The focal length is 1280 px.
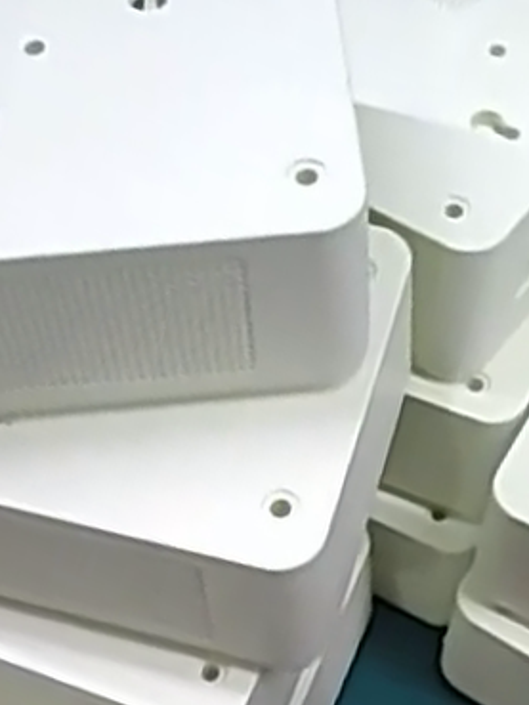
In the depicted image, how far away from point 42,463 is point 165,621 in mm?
49

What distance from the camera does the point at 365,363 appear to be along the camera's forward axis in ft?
0.984

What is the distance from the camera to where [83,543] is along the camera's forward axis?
30.2cm

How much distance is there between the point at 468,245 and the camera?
1.077ft

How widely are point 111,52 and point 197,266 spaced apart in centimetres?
6.2

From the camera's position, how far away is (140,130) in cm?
28.0

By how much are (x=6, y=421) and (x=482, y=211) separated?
0.437 ft

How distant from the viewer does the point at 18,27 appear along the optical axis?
0.299m

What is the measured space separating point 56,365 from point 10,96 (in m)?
0.060

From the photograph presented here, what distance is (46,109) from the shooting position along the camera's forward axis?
0.930ft

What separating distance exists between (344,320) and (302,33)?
0.066m

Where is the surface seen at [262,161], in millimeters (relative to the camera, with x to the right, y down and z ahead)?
(-1, -40, 272)

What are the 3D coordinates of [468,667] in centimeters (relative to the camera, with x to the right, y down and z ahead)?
(6.7, 10.3, 41.2)

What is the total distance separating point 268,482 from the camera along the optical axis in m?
0.286

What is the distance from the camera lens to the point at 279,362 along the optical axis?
287mm

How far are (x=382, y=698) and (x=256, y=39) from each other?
228 mm

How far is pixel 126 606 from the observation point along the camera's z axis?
310 millimetres

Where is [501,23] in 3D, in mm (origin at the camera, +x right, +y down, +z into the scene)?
(67, -93, 376)
